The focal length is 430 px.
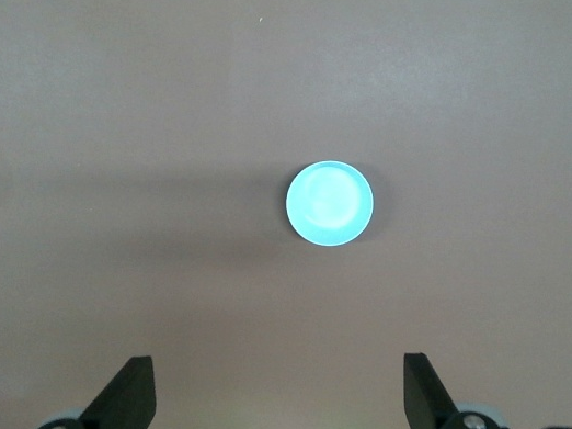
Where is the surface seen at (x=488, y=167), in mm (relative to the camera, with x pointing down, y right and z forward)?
(-68, 292, 595)

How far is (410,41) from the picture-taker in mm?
568

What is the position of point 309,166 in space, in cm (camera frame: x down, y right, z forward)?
(-6.8, 3.4, 59.2)

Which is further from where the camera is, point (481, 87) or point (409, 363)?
point (481, 87)

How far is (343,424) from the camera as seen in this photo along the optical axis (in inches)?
27.83

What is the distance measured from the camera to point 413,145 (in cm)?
59.8

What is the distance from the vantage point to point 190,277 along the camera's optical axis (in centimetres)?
67.2

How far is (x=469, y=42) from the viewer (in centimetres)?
56.1

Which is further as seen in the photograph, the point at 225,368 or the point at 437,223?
the point at 225,368

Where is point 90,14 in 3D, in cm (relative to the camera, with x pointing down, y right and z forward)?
(-28.0, -27.4, 59.9)

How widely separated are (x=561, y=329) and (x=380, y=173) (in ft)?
1.241

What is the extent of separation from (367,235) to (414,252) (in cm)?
7.7

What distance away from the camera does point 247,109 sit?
608mm

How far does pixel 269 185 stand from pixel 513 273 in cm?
39.3

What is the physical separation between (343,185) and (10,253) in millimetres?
535

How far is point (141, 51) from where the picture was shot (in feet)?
1.979

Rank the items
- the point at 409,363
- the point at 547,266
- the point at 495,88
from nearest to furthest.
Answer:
1. the point at 409,363
2. the point at 495,88
3. the point at 547,266

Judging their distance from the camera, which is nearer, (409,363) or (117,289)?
(409,363)

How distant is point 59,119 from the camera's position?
0.635 metres

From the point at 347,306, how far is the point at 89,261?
1.352 feet

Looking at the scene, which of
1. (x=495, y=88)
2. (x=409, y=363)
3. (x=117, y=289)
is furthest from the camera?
(x=117, y=289)

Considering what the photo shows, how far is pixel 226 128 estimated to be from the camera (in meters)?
0.617

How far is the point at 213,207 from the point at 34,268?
12.15 inches
